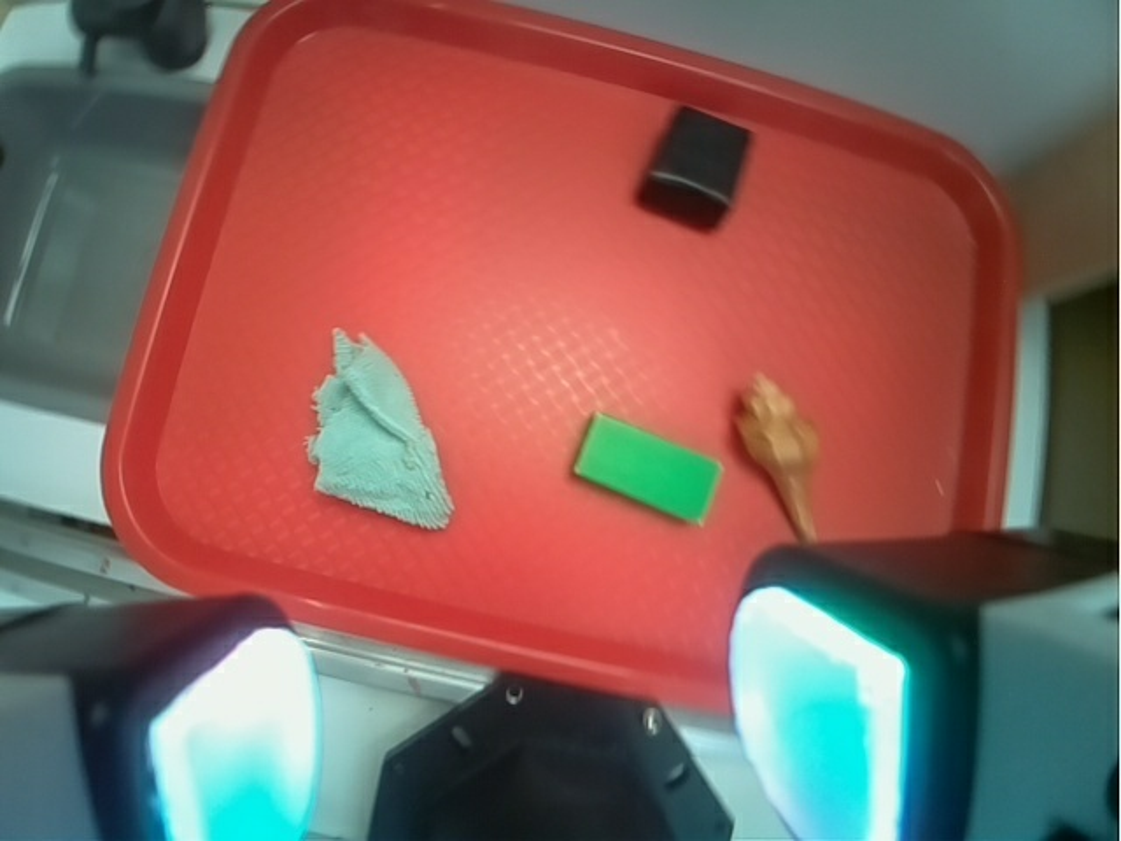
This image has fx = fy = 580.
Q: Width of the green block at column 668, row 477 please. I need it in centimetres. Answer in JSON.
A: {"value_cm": 2.9}
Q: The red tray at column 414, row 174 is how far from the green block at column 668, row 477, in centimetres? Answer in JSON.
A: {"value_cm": 18.4}
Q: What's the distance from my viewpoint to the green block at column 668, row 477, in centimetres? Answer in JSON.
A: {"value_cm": 25.0}
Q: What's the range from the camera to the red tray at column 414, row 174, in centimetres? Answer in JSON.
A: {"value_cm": 27.1}
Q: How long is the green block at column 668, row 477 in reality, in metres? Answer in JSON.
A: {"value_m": 0.062}
